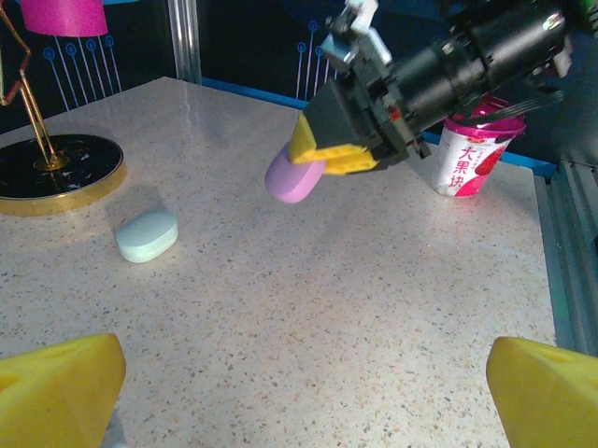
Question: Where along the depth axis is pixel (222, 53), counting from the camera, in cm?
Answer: 74.4 cm

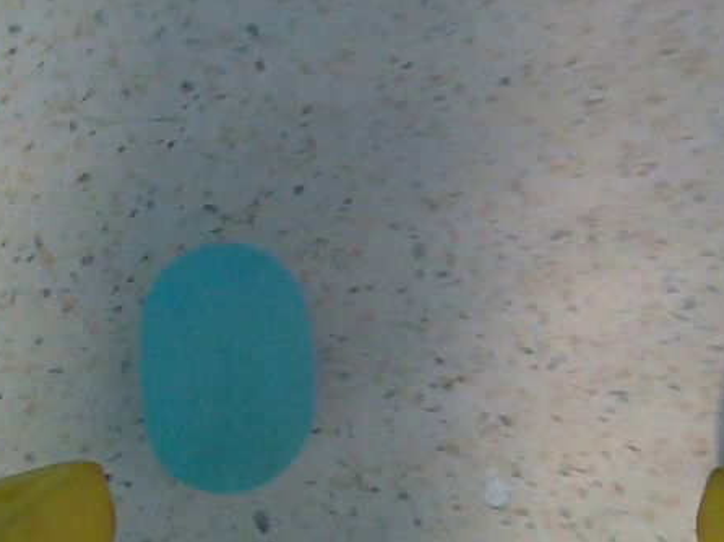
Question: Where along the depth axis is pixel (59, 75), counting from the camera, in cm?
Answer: 18.6 cm

